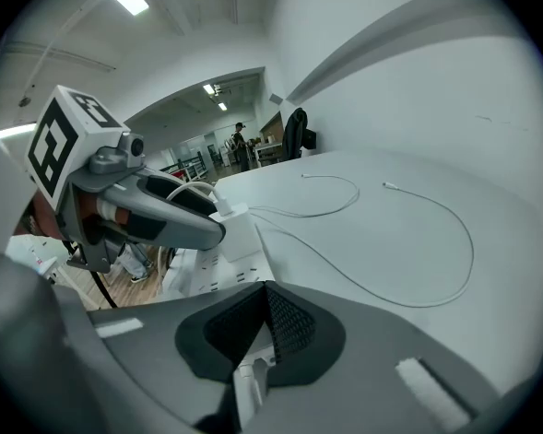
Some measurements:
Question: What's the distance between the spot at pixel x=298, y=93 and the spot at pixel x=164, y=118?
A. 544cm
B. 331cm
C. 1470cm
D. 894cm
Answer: A.

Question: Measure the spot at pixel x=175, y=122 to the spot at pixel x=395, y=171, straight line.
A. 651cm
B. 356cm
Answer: A.

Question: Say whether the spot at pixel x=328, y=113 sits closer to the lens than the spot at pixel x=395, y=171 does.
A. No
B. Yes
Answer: A.

